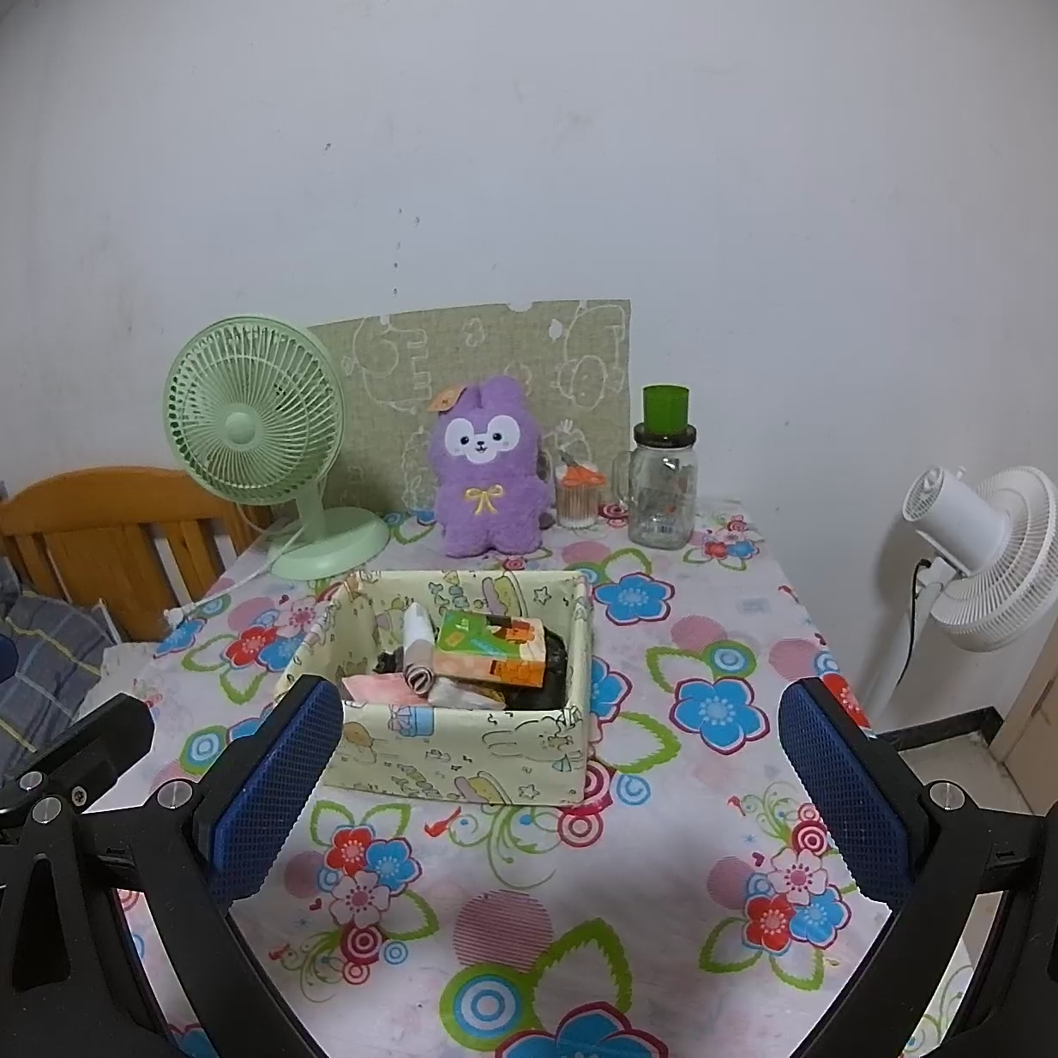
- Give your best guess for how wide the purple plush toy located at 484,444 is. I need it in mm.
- 124 mm
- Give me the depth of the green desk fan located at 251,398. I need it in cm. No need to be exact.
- 45 cm
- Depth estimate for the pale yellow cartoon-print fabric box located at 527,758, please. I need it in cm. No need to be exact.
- 29 cm
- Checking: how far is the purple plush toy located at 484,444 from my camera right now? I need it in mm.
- 617 mm
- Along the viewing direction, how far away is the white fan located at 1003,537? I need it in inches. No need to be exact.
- 21 in
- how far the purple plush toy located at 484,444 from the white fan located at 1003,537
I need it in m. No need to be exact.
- 0.72 m
